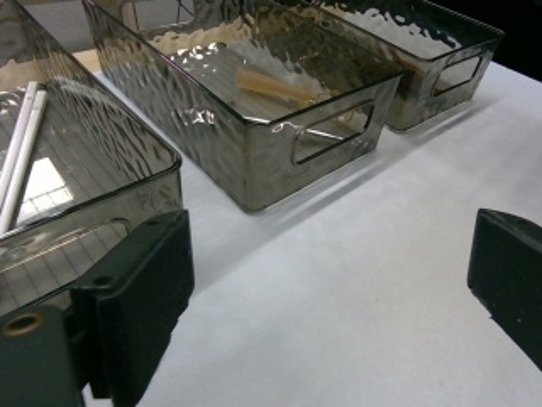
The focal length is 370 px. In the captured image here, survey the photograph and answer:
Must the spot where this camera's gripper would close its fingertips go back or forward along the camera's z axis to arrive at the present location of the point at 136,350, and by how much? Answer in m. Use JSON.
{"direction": "back", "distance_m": 0.048}

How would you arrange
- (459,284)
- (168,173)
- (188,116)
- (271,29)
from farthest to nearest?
(271,29), (188,116), (459,284), (168,173)

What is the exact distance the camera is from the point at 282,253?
0.245 meters

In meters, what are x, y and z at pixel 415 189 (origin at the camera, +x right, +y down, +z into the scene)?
(0.122, -0.012, 0.299)

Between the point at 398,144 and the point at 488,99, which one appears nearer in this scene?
the point at 398,144

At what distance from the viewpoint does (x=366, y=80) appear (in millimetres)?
314

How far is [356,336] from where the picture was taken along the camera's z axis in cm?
20.6

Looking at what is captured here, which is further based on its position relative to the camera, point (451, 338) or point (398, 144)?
point (398, 144)

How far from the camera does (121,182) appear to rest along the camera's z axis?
0.906 ft

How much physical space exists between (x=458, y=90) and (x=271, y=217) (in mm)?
263

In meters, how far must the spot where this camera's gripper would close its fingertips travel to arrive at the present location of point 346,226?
0.157

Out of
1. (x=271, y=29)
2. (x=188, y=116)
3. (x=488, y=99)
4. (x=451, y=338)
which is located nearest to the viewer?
(x=451, y=338)

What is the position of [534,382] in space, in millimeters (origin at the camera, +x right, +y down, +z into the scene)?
(147, 100, 191)

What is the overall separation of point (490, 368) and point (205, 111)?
232 millimetres

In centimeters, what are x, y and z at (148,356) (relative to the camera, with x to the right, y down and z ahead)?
(-2.2, 2.8, 6.9)

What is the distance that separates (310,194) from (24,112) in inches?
9.59

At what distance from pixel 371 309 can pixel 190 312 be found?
107 mm

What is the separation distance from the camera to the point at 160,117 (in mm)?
318

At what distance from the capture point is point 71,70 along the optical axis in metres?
0.265

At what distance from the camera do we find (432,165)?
325mm

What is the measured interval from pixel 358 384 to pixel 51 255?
0.626 ft

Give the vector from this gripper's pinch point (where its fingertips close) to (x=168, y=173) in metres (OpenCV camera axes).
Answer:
(-0.068, -0.022, 0.068)

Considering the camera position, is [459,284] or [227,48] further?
[227,48]

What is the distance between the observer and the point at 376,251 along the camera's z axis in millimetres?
250

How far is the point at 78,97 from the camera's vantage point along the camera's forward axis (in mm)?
283

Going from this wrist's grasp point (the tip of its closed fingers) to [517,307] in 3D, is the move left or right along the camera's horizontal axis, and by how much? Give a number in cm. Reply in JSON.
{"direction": "right", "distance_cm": 3.5}

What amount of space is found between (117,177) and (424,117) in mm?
293
